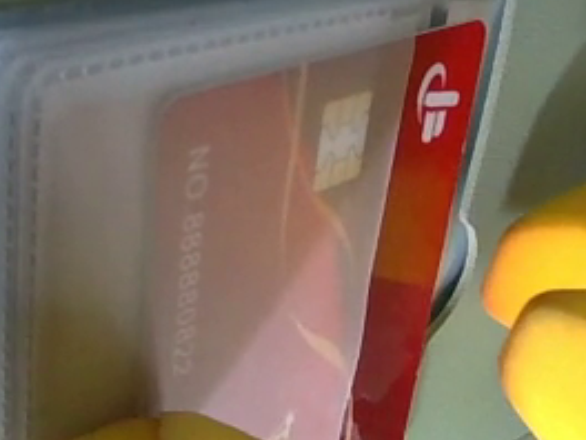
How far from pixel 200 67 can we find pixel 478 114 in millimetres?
61

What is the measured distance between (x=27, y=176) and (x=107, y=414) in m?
0.030

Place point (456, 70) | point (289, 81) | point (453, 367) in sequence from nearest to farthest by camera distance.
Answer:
1. point (289, 81)
2. point (456, 70)
3. point (453, 367)

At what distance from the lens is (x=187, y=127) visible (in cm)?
8.1

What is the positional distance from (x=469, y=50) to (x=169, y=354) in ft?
0.175

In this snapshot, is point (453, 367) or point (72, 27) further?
point (453, 367)

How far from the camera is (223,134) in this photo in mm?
85

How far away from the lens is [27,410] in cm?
8.0

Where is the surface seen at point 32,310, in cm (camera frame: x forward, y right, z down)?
(7.5, -2.3, 0.8)

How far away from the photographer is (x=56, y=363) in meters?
0.080

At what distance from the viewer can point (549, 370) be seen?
0.115 meters

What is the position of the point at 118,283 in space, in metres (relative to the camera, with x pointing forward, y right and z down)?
(0.082, -0.017, 0.006)

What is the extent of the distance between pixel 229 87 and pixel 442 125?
40 mm

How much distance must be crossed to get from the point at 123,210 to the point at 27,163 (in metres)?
0.012

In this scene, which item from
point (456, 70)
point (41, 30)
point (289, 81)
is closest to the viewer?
point (41, 30)

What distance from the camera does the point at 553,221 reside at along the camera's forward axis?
0.444ft

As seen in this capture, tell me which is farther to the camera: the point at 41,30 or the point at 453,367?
the point at 453,367

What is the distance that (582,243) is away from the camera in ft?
0.441

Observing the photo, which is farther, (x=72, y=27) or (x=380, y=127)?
(x=380, y=127)

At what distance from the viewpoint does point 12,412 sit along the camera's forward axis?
0.079 m

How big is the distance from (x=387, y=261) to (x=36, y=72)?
0.065 m

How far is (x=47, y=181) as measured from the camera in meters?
0.071

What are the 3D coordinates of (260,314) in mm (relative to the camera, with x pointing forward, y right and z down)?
(102, -4, 11)
